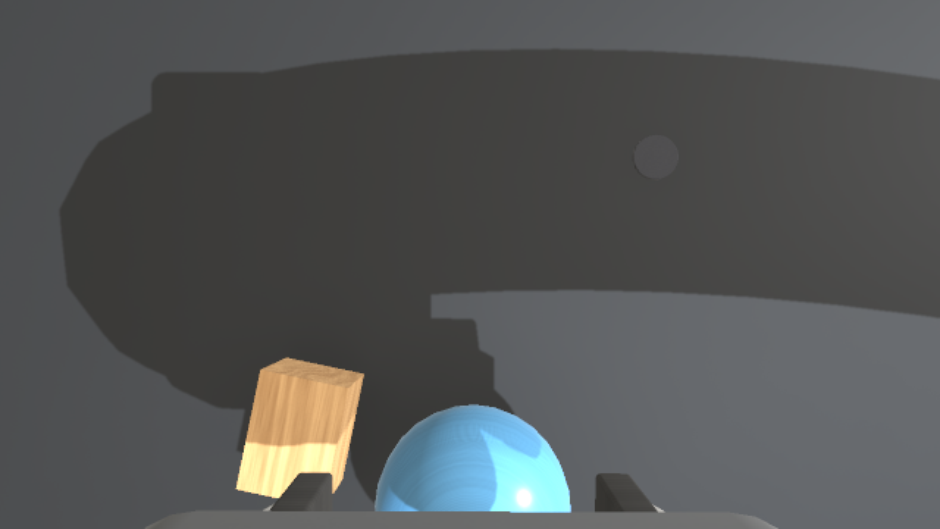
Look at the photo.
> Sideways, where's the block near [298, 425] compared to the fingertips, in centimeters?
6.0 centimeters left.
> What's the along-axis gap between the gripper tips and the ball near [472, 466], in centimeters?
2.1 centimeters.
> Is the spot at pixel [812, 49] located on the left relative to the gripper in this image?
No.
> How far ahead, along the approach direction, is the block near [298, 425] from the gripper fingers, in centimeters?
5.5 centimeters.
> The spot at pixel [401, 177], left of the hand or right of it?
Left.
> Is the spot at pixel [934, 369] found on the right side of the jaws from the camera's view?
Yes.
